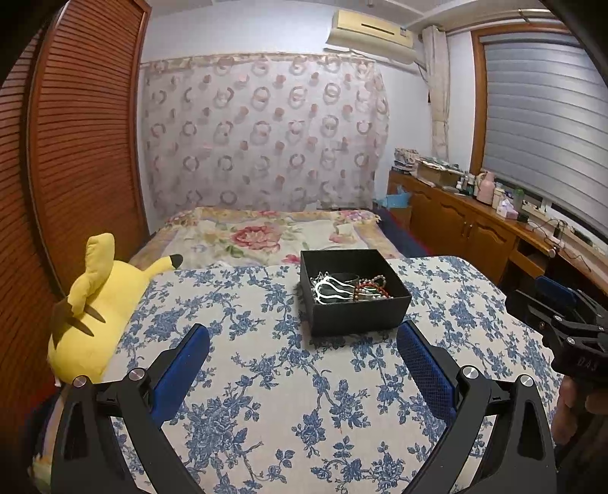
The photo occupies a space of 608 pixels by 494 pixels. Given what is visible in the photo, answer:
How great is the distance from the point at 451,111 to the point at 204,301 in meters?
2.474

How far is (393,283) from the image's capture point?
12.50 inches

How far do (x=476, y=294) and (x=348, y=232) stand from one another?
94.1 cm

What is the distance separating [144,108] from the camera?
1422 mm

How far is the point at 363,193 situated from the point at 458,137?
1.146 m

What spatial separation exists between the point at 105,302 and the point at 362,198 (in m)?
2.250

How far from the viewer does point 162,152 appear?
168.6cm

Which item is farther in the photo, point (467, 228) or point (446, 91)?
point (446, 91)

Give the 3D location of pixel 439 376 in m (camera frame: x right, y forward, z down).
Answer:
(0.049, 0.067, 0.043)

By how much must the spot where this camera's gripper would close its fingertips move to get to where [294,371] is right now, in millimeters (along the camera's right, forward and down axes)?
(-10, 109, 90)

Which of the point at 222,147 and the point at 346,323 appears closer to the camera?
the point at 346,323

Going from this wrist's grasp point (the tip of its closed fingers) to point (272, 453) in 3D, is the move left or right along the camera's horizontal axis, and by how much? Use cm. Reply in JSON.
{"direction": "left", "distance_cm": 2.8}

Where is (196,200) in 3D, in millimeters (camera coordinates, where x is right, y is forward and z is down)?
(-1004, 1984, -544)

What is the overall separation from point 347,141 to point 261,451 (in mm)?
2252

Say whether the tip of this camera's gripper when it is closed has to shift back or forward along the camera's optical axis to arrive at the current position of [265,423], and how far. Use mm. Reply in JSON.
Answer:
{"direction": "forward", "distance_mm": 51}

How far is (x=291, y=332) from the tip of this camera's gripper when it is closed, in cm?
17.2

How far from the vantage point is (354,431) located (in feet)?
0.577

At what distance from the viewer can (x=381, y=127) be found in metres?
1.921

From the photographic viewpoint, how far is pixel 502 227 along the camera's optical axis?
1.011 m

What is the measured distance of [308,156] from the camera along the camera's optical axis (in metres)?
2.002

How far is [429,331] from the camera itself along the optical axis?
290mm

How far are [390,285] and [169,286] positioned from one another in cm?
35.9

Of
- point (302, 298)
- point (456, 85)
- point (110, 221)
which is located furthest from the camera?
point (456, 85)

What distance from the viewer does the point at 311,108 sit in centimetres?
177.9

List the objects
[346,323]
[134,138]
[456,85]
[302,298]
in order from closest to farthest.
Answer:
[346,323] < [302,298] < [134,138] < [456,85]

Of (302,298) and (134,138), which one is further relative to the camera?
(134,138)

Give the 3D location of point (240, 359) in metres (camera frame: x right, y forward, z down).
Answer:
(-0.074, 0.248, 0.117)
